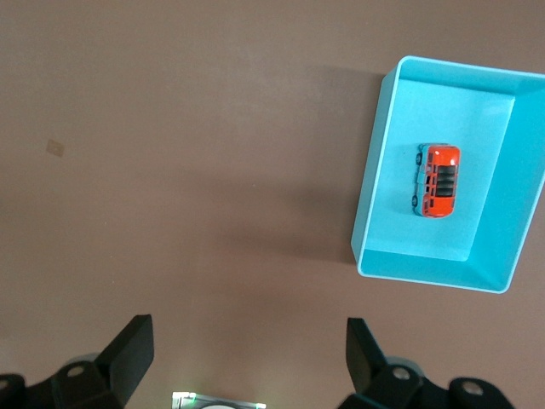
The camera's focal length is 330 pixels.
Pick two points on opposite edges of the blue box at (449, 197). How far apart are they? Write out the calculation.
True span ≈ 32.1 cm
Edges: (437, 283), (468, 65)
Span in pixels = sqrt((468 - 437)^2 + (283 - 65)^2) = 220 px
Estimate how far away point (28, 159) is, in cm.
58.1
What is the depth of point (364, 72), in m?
0.54
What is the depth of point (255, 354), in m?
0.66
